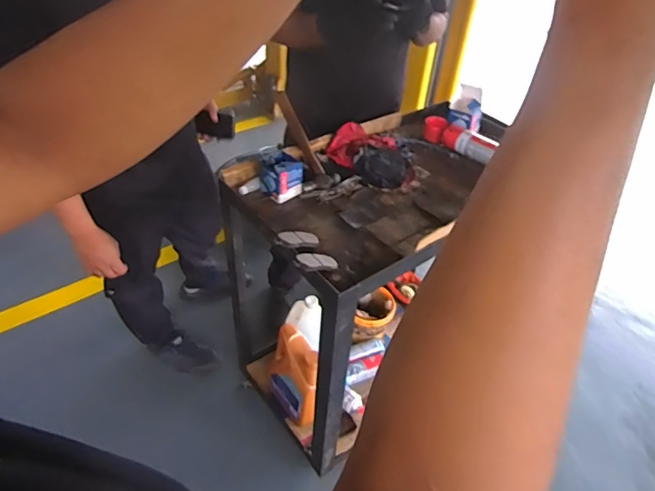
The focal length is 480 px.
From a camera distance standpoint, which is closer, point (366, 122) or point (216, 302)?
point (366, 122)

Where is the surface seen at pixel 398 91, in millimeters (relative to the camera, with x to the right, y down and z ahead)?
(198, -430, 1339)

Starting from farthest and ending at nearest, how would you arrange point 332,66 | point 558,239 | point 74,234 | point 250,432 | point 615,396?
1. point 615,396
2. point 250,432
3. point 332,66
4. point 74,234
5. point 558,239

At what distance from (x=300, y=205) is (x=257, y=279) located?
883mm

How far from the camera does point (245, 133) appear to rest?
261.5cm

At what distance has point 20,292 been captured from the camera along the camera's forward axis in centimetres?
181.1

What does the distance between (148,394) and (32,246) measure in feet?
2.446

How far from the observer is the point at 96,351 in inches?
66.47

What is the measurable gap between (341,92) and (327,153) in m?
0.200

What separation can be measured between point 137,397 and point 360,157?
110.4 cm

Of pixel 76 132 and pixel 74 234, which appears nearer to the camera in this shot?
pixel 76 132

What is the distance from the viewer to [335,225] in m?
1.060

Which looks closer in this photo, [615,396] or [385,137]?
[385,137]

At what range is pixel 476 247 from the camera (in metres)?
0.214

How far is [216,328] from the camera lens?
176.7 centimetres

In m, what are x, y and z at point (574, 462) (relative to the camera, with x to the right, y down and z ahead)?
(0.809, 0.713, 1.571)

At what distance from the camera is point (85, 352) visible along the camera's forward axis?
1.682m

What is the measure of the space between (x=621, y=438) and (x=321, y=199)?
4.258ft

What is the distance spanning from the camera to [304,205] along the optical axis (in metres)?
1.104

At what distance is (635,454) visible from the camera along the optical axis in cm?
152.0

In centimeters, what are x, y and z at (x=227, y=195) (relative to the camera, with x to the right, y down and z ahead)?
(-23.1, -11.5, 111.4)

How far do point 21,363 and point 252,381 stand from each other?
81.0 cm

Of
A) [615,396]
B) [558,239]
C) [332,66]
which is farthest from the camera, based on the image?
[615,396]
